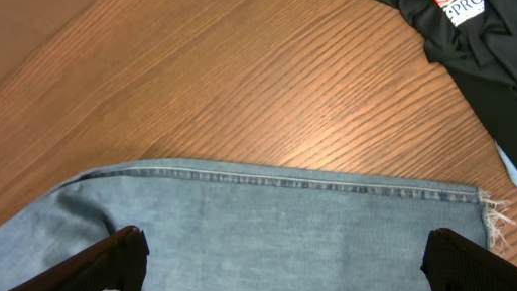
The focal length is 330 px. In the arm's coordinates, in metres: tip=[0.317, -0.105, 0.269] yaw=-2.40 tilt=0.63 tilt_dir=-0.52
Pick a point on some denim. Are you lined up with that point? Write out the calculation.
Denim: at (273, 237)
Going straight down, the gripper lands at: (340, 197)
Gap right in the picture: about -0.077 m
Gap up in the picture: about -0.046 m
Picture right, in the arm's axes = (cos(yaw), sin(yaw)) = (cos(-2.40), sin(-2.40)) = (-0.737, -0.675)
Picture up, in the arm's axes = (-sin(yaw), cos(yaw)) = (0.675, -0.737)
Move = gap right * picture right + gap up * picture up = -0.077 * (-0.737, -0.675) + (-0.046) * (0.675, -0.737) = (0.026, 0.086) m
New position = tip + move = (0.317, -0.105) + (0.026, 0.086) = (0.343, -0.019) m
Length of the move = sqrt(0.026^2 + 0.086^2) = 0.090 m
Lined up (within 0.02 m)? 0.090 >= 0.02, so no
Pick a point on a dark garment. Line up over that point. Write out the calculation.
Dark garment: at (511, 25)
Going straight down, the gripper lands at: (340, 197)
Gap right in the picture: about 0.174 m
Gap up in the picture: about 0.170 m
Picture right, in the arm's axes = (cos(yaw), sin(yaw)) = (cos(-2.40), sin(-2.40)) = (-0.737, -0.675)
Picture up, in the arm's axes = (-sin(yaw), cos(yaw)) = (0.675, -0.737)
Move = gap right * picture right + gap up * picture up = 0.174 * (-0.737, -0.675) + 0.170 * (0.675, -0.737) = (-0.013, -0.243) m
New position = tip + move = (0.317, -0.105) + (-0.013, -0.243) = (0.304, -0.348) m
Length of the move = sqrt((-0.013)^2 + (-0.243)^2) = 0.243 m
Lined up to begin with (within 0.02 m)? 0.243 >= 0.02, so no
